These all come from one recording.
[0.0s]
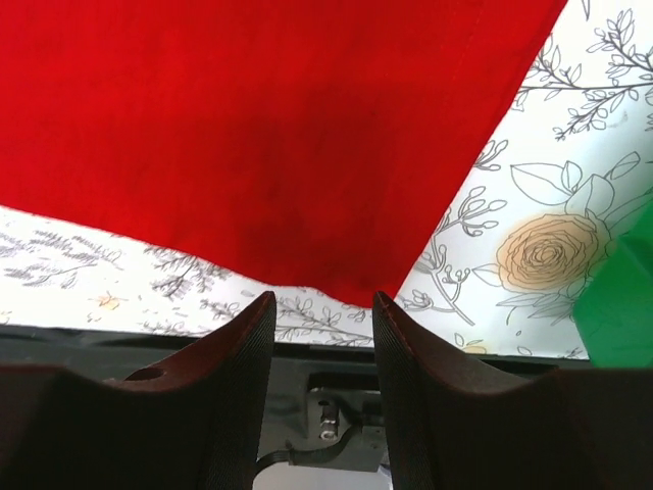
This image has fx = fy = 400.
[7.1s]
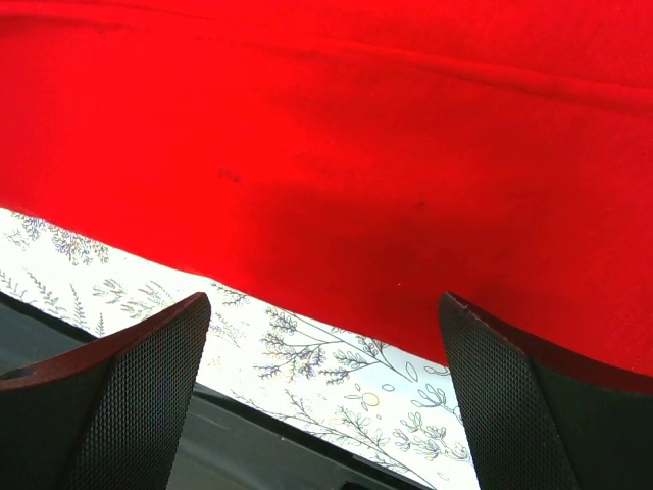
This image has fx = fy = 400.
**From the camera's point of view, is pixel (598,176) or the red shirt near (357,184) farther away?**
red shirt near (357,184)

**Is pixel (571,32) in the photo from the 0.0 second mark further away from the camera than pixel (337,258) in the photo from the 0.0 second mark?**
nope

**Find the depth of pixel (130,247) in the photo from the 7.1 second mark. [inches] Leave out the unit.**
8.6

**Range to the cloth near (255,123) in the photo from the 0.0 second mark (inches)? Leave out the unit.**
5.0

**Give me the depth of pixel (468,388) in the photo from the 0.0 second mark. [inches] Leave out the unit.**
2.5

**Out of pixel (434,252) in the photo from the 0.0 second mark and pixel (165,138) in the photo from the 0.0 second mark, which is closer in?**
pixel (165,138) in the photo from the 0.0 second mark

